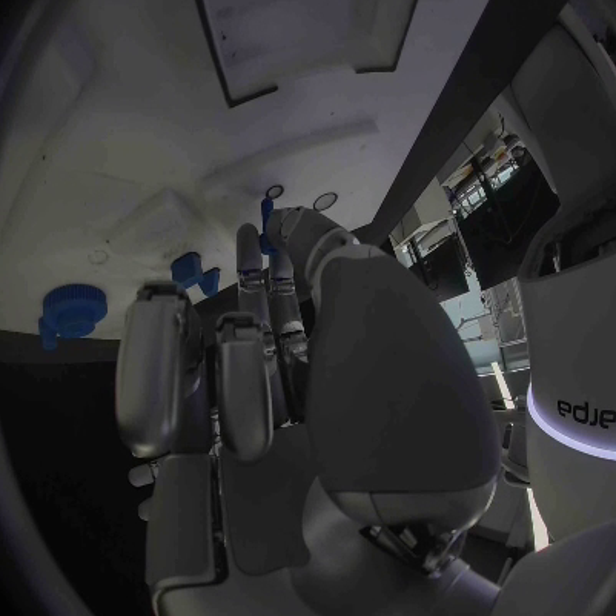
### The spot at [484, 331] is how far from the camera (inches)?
88 inches

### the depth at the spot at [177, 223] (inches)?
4 inches

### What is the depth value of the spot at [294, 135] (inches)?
4 inches

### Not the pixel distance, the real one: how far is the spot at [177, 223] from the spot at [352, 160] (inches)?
5 inches

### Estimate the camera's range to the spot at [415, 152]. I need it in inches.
6 inches

